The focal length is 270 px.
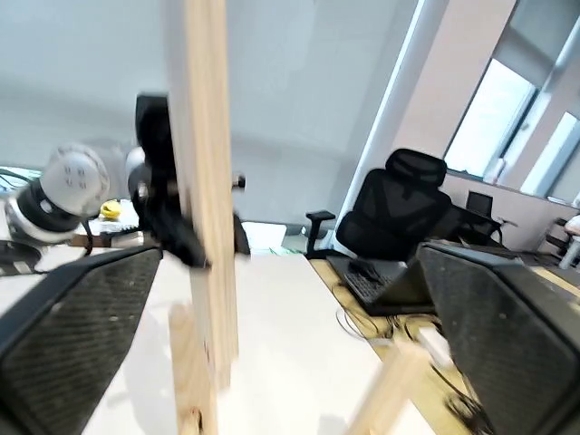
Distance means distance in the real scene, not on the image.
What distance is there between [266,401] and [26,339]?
450 mm

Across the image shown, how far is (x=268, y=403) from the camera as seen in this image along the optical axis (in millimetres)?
426

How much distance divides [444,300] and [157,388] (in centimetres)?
44.8

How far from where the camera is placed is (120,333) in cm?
7.3

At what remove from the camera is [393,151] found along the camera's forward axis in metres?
1.56

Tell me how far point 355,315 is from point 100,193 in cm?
58.7

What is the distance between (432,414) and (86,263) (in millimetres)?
614

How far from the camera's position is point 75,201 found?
0.27 m

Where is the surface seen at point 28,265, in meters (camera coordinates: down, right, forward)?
(0.034, -0.275, 0.288)

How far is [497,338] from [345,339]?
0.57 meters

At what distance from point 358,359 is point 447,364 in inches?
8.37

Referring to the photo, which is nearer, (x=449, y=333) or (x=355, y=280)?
(x=449, y=333)

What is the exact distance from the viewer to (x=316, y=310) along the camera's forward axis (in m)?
0.65

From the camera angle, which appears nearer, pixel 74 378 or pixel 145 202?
pixel 74 378

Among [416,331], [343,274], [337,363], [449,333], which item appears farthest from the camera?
[343,274]

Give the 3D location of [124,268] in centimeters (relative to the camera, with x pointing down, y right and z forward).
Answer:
(0.9, -4.4, 7.4)

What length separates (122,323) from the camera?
74mm

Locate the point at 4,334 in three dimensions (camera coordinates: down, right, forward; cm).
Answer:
(1.8, -5.0, 4.8)

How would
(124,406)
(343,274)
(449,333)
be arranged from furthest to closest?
(343,274)
(124,406)
(449,333)

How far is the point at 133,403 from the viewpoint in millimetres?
376

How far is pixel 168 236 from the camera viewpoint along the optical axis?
0.20m

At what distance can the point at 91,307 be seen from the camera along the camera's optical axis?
0.06m

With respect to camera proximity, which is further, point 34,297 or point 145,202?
point 145,202
